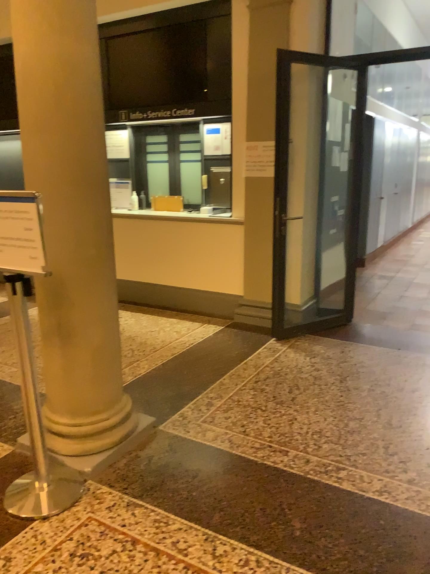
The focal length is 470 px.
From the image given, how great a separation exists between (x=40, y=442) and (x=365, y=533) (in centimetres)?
144

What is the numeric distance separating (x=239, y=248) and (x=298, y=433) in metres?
2.25

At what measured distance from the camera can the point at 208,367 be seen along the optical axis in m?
3.54

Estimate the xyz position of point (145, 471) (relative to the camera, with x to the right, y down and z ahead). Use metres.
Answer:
(-0.33, 0.93, 2.32)

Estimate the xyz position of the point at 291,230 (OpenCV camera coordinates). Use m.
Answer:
(0.69, -0.44, 4.25)

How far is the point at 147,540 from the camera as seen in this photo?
6.22 ft

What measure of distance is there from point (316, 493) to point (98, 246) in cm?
152

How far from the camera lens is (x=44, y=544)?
73.8 inches

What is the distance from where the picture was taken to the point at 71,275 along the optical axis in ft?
7.38

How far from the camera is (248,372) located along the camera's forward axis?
346cm

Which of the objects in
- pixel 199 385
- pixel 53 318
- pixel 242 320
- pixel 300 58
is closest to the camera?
pixel 53 318

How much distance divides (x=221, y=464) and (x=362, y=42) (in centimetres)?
367

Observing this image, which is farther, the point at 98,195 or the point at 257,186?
the point at 257,186

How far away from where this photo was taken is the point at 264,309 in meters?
4.47

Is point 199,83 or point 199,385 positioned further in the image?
point 199,83

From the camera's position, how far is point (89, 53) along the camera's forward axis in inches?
82.8

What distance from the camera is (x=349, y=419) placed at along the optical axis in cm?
279

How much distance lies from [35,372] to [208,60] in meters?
3.61

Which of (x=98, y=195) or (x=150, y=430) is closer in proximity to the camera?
(x=98, y=195)

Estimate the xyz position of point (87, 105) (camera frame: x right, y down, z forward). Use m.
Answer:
(-0.57, -0.79, 2.13)

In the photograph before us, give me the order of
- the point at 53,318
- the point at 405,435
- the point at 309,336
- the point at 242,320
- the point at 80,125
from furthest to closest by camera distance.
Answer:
the point at 242,320, the point at 309,336, the point at 405,435, the point at 53,318, the point at 80,125

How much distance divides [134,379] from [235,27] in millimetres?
2964

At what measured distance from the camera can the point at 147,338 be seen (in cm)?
415
